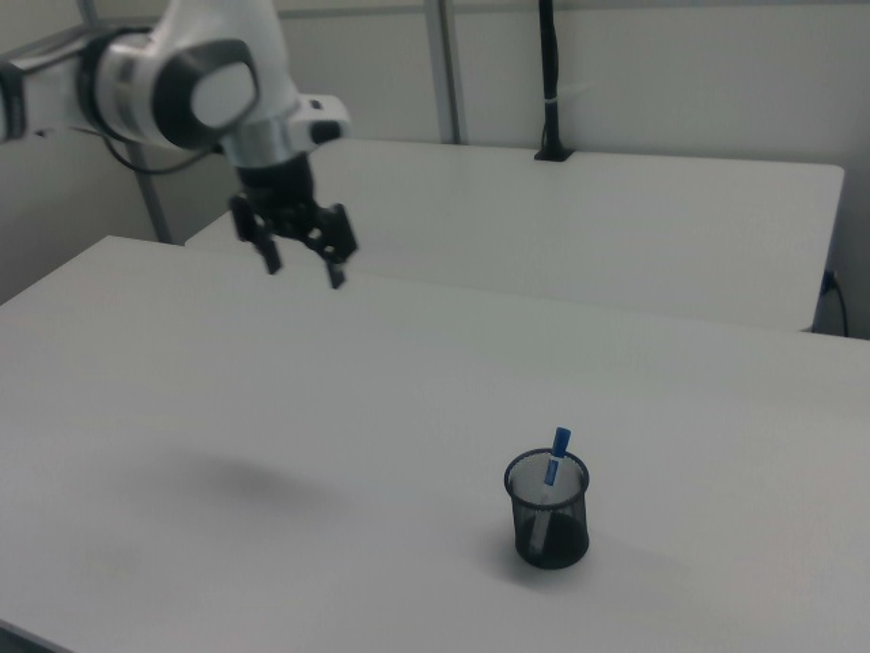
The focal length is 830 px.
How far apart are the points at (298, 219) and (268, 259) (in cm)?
9.6
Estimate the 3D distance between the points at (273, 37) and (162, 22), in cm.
10.2
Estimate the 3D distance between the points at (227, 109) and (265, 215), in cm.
19.5
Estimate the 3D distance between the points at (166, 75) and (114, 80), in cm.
5.5
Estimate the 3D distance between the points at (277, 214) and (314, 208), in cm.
4.4
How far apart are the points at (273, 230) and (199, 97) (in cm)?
23.7
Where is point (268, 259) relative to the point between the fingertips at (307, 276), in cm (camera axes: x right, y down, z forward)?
-4.6, -2.1, -0.1
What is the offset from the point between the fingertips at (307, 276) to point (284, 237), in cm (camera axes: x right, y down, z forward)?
-1.9, -4.1, -4.4
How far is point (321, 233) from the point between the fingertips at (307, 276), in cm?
6.9
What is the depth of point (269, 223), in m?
0.90
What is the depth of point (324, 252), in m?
0.90
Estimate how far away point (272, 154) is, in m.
0.81
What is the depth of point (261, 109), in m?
0.79
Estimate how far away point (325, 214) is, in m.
0.86
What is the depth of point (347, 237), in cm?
89.6
